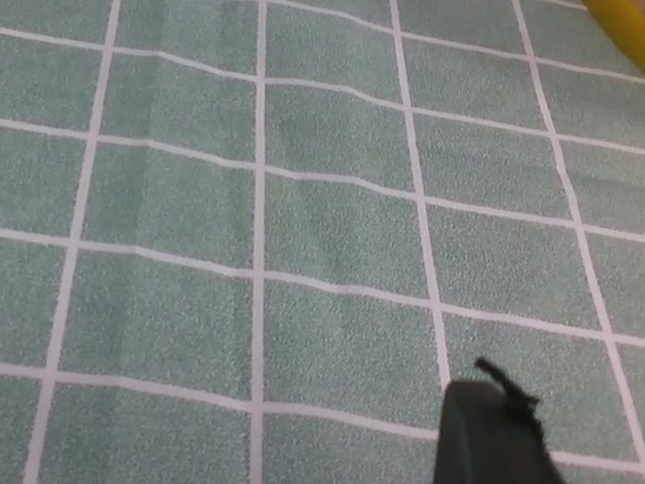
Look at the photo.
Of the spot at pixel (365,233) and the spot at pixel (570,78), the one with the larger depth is the spot at pixel (570,78).
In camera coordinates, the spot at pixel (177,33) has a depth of 33.0 centimeters.
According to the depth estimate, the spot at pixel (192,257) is 26.8 centimeters from the camera.
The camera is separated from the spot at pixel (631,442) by 27.2 centimeters.
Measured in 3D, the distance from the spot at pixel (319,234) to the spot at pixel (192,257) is 3.8 centimeters.
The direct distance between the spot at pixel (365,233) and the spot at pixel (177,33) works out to 9.3 centimeters.
